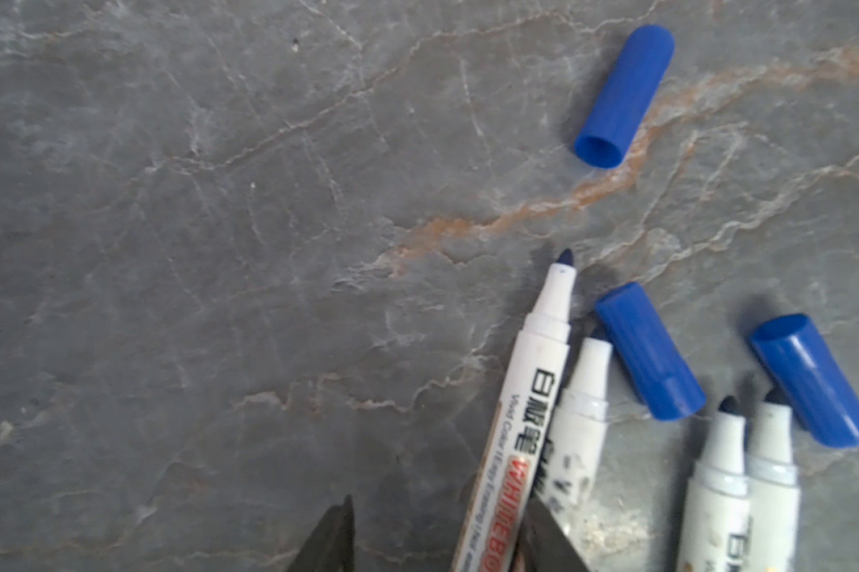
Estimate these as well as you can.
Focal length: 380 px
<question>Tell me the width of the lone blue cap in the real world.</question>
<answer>1.3 centimeters</answer>
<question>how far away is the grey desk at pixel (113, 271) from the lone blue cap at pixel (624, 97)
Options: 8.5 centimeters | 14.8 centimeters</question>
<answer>14.8 centimeters</answer>
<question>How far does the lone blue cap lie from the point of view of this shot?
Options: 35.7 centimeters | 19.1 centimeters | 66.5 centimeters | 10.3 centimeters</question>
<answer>10.3 centimeters</answer>
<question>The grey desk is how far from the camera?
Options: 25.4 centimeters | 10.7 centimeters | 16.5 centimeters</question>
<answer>10.7 centimeters</answer>
